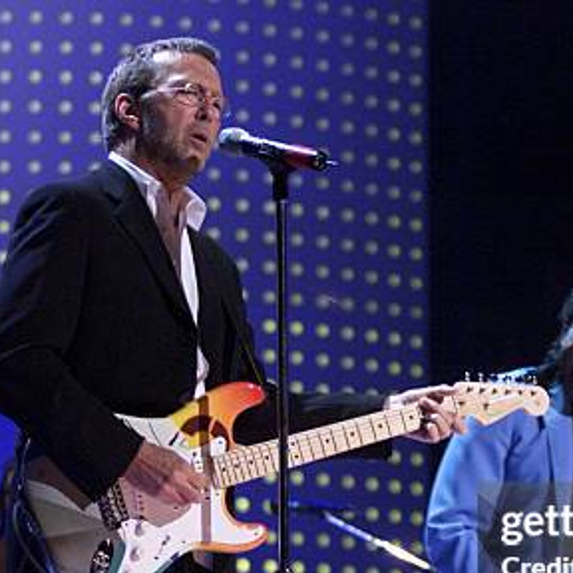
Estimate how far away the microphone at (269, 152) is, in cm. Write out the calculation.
Edge pixels: (219, 134), (336, 166)
Physical span across the line of sight: about 25.7 cm
Span in the image = sqrt((336 - 219)^2 + (166 - 134)^2) = 121 px
Focal length: about 3580 px
Distance from the camera = focal length * physical span / span in the image = 3580 * 25.7 / 121 = 760.4 cm
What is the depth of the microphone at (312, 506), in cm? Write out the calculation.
Edge pixels: (269, 504), (355, 510)
Physical span across the line of sight: about 31.0 cm
Span in the image = sqrt((355 - 269)^2 + (510 - 504)^2) = 86 px
Distance from the camera = focal length * physical span / span in the image = 3580 * 31.0 / 86 = 1290.5 cm
